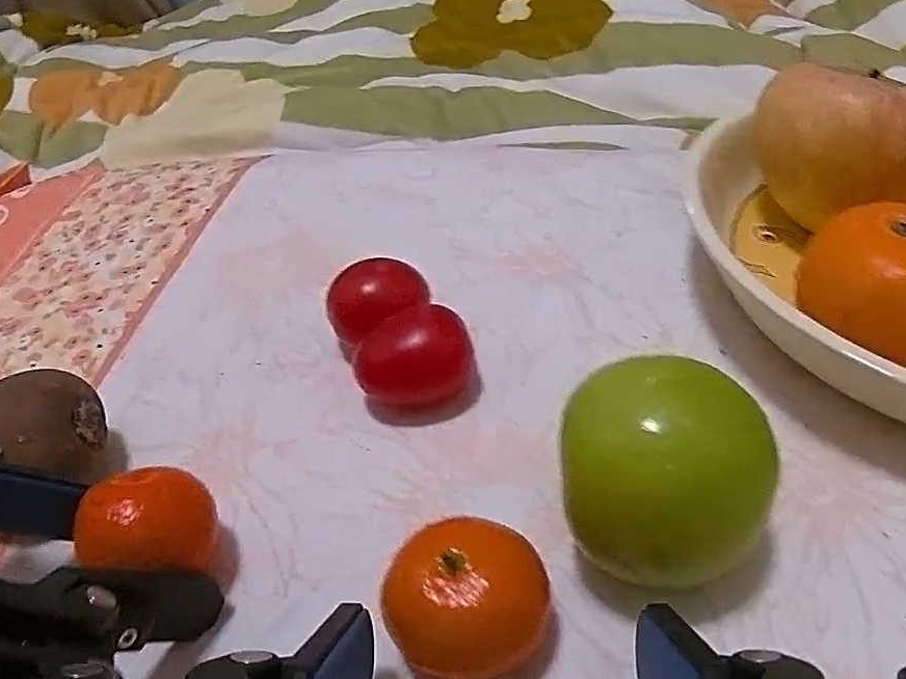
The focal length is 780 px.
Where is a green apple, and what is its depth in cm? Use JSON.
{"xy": [669, 452], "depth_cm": 15.5}
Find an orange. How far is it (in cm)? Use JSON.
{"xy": [888, 274], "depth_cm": 18.5}
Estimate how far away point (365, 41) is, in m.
0.886
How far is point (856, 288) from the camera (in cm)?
19.0
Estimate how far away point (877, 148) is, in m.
0.214
